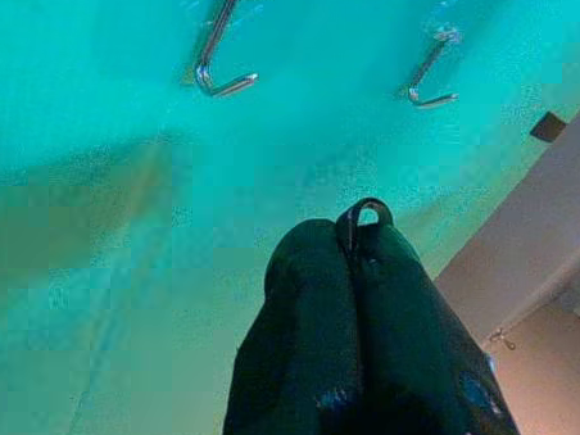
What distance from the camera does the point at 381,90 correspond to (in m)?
0.186

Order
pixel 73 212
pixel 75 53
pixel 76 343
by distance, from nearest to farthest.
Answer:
pixel 75 53 < pixel 73 212 < pixel 76 343

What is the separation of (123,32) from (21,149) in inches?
1.27

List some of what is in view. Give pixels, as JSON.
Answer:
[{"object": "small key ring", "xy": [366, 212]}]

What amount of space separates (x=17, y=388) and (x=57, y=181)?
90 millimetres

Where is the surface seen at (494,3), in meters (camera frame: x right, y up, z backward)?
(0.076, 0.080, -0.191)

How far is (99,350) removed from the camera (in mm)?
190

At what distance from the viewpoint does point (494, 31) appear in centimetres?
20.8

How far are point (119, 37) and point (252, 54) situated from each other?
3.7 cm

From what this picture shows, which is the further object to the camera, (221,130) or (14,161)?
(221,130)

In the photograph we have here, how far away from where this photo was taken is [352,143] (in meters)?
0.202

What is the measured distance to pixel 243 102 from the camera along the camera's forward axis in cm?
14.4

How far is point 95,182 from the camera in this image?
12.8 cm

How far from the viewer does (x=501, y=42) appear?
221 mm

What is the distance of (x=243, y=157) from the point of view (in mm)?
163

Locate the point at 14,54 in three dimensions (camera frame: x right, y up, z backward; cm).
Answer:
(-4.9, 2.9, -9.3)

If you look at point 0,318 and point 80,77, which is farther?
point 0,318

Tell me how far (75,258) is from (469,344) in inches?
4.40
